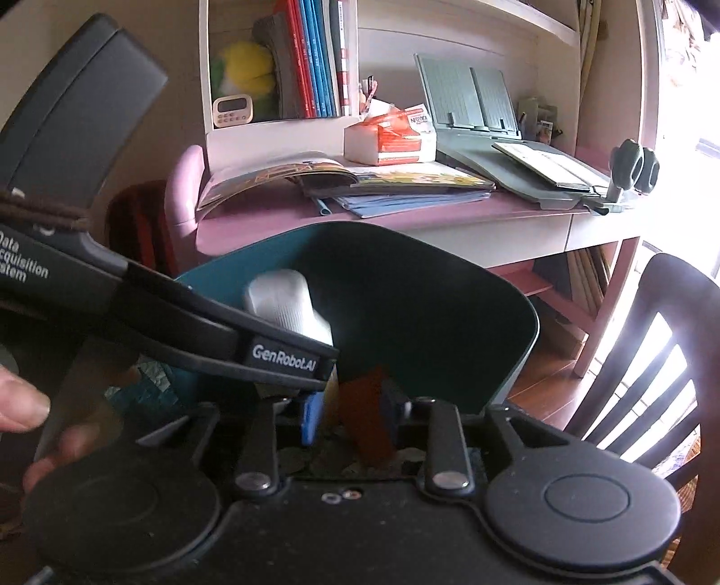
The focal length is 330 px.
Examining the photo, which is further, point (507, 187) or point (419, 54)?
point (419, 54)

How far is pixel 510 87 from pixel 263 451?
3.925 ft

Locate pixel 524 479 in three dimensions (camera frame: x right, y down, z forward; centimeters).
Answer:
(3.3, 3.4, 5.3)

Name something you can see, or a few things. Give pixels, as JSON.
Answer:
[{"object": "blurred brown wrapper", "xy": [363, 419]}, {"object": "bottle", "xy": [283, 307]}]

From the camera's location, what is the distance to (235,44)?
0.488m

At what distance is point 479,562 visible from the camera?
0.119ft

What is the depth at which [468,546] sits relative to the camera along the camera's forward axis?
0.130 ft

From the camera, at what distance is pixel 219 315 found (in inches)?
3.43

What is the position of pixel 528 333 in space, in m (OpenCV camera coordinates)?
(0.113, 0.018, 0.200)

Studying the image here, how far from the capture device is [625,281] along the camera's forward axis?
0.828 m

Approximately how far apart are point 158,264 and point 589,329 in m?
1.379

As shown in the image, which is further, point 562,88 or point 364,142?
point 562,88

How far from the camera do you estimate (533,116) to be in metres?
0.838

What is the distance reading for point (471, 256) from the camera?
417 millimetres

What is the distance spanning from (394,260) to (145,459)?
0.270m

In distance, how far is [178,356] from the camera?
80 mm

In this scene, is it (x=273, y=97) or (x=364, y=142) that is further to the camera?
(x=273, y=97)

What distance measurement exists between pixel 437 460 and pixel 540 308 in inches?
53.72
